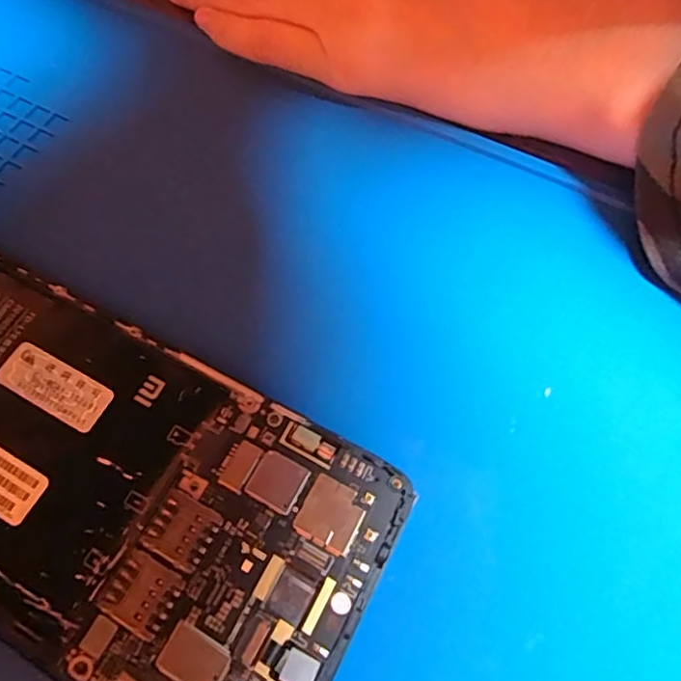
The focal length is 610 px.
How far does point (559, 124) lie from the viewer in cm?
19.1

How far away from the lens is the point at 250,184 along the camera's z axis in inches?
7.64

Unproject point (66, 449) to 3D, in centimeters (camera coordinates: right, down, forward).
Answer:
(-6.7, 2.7, 14.3)

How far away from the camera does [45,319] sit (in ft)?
0.52

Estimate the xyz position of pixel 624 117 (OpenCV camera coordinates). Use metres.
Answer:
(0.077, -0.062, 0.177)

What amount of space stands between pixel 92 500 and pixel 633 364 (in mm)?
143

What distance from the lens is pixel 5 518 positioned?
0.441ft

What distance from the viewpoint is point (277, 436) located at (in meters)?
0.15

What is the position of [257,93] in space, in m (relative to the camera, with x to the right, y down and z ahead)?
(-0.029, -0.085, 0.205)

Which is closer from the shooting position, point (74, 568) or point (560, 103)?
point (74, 568)

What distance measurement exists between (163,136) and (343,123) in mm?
60

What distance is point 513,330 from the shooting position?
0.17 m

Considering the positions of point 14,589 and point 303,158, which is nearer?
point 14,589

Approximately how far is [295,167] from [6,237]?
0.09 m

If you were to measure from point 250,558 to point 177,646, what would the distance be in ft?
0.07

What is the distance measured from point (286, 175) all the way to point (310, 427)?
0.09 m

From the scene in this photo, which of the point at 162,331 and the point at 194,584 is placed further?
the point at 162,331

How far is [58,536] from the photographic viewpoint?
0.439 ft

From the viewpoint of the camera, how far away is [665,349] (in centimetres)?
17.7

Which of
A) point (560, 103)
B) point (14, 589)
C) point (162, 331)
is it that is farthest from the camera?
point (560, 103)

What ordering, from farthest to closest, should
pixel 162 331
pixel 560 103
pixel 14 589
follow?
pixel 560 103
pixel 162 331
pixel 14 589

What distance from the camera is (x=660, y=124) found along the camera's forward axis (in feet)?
0.56

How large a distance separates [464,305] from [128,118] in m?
0.12
